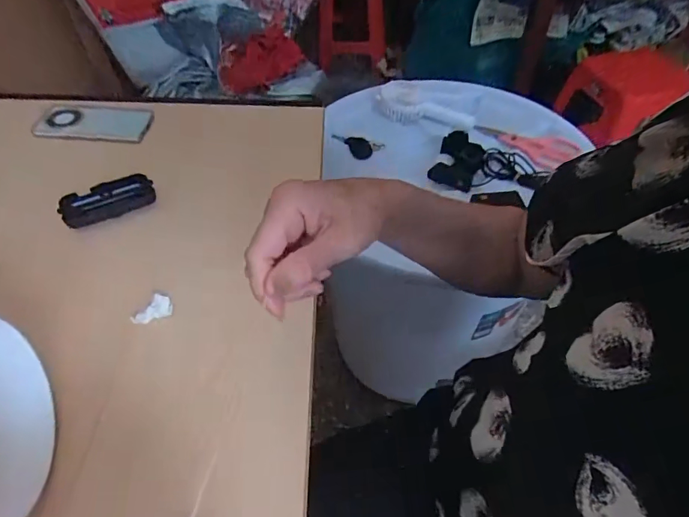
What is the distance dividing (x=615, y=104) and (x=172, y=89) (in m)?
1.555

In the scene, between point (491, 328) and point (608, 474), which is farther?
point (491, 328)

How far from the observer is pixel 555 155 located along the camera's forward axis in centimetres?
83.7

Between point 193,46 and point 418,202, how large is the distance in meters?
1.062

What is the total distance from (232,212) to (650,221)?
67.0 centimetres

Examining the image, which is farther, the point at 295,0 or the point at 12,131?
the point at 295,0

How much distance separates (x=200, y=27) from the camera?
1.115m

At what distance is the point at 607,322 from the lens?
9.74 inches

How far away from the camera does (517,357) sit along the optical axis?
317 millimetres

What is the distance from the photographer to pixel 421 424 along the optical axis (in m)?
0.524

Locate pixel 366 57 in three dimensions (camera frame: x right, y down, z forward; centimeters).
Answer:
(12.0, -108.4, 239.6)

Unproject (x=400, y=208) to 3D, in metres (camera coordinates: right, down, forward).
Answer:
(0.046, -0.041, 0.363)

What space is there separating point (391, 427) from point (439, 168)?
0.490 metres

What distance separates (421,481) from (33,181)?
68.8cm

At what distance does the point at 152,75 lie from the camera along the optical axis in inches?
51.53

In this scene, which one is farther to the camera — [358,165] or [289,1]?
[289,1]

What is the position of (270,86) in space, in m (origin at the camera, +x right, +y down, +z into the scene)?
(-0.197, -0.460, 1.192)

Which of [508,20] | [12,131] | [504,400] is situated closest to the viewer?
[504,400]

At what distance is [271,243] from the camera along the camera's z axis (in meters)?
0.295

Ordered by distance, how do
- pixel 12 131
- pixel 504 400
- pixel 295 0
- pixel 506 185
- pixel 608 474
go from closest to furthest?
pixel 608 474, pixel 504 400, pixel 12 131, pixel 506 185, pixel 295 0

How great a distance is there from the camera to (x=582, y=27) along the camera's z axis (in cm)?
199.9

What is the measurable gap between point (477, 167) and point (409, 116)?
20.4 cm

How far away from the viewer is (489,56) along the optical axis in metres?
1.833
